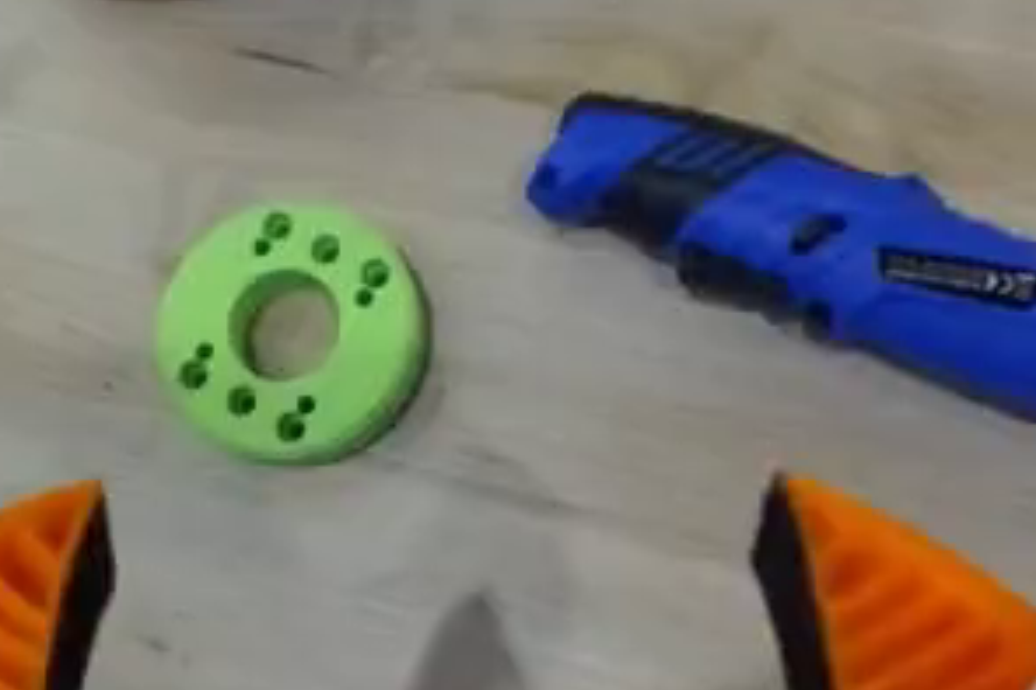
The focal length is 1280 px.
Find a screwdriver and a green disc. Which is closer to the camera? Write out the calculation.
Screwdriver: pixel (869, 257), depth: about 37.4 cm
Green disc: pixel (295, 334), depth: about 44.1 cm
Comparison: 37.4 < 44.1
Closer: screwdriver
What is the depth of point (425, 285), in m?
0.439
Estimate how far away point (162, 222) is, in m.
0.461
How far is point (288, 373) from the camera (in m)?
0.440
